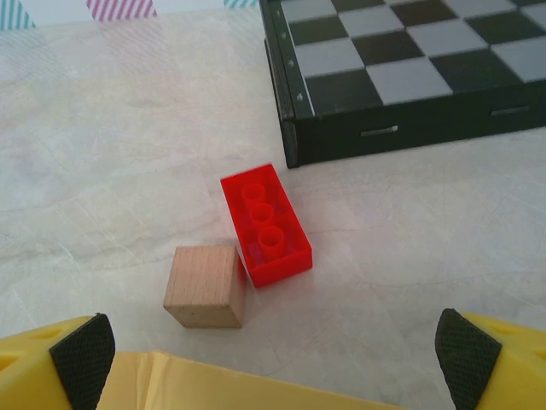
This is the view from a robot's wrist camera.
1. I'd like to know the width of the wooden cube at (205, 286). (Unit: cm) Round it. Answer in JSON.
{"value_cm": 4}
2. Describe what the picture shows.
A red toy brick and a wooden cube sit on a pale, marbled surface near a dark-edged checkered board, with yellow and black gripper fingers at the lower corners.
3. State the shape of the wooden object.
The wooden object is a cube.
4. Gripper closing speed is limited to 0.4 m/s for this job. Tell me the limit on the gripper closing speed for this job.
The gripper closing speed is limited to 0.4 m/s.
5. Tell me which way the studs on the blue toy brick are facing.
The toy brick is red, not blue, and its hollow underside is facing up.
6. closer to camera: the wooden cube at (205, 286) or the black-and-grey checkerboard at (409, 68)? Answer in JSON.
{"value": "wooden cube"}
